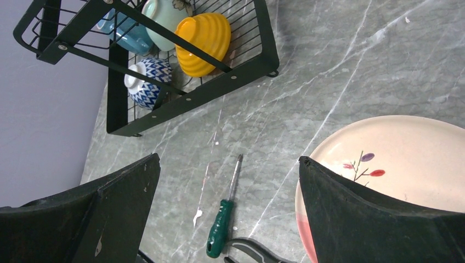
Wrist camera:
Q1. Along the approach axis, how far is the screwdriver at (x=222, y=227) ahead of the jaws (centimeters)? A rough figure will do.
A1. About 4 cm along the axis.

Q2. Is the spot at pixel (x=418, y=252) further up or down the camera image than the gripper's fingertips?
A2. The spot at pixel (x=418, y=252) is further down in the camera image.

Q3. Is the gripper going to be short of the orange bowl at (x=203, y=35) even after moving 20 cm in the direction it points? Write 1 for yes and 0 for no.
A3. 1

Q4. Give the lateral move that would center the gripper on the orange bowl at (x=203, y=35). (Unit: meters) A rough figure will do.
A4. For the orange bowl at (x=203, y=35): 0.05 m left.

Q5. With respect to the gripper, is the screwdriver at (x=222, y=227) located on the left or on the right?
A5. I'm going with left.

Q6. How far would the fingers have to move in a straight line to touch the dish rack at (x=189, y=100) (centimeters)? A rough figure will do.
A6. 28 cm.

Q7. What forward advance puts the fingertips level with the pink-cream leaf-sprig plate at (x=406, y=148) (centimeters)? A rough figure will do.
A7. About 7 cm.

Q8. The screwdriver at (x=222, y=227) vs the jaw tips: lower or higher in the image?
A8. In the image, the screwdriver at (x=222, y=227) appears lower than the jaw tips.

